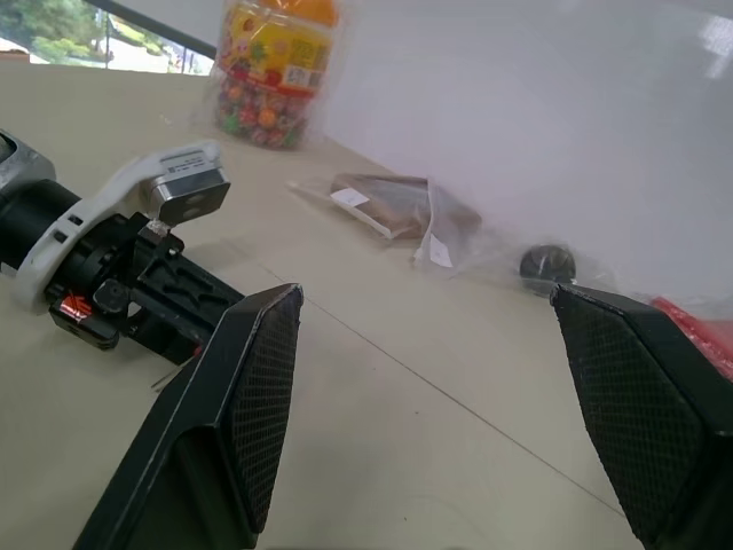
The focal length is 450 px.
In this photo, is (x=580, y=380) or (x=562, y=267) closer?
(x=580, y=380)

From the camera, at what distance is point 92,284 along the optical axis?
19.5 cm

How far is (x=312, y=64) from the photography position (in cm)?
59.8

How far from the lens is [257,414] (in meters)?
0.07

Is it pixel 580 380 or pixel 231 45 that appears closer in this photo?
pixel 580 380

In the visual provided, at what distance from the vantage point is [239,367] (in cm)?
6.7

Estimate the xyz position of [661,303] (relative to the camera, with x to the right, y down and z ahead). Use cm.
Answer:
(30.0, 2.8, 44.7)

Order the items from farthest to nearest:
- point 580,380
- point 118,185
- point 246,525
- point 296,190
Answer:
point 296,190 > point 118,185 > point 580,380 > point 246,525

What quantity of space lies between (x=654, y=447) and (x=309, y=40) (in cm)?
60.6

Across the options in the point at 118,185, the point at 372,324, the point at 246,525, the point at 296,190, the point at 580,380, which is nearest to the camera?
the point at 246,525

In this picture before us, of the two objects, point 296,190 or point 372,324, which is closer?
point 372,324

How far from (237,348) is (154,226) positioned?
173 millimetres

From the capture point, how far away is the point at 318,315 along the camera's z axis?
0.34m

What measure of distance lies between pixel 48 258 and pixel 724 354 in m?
0.50

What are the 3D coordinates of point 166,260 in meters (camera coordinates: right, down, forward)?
(-0.093, -0.007, 0.214)

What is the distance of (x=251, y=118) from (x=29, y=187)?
1.366ft

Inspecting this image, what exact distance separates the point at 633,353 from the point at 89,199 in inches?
8.48

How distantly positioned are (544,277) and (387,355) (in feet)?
0.91

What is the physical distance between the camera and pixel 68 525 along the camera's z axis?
17.4cm

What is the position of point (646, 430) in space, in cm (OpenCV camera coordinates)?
(4.3, 2.3, 6.7)

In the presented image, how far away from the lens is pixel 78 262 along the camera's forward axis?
0.633 ft

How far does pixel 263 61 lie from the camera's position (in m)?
0.55

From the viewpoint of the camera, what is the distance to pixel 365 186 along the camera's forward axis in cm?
55.8
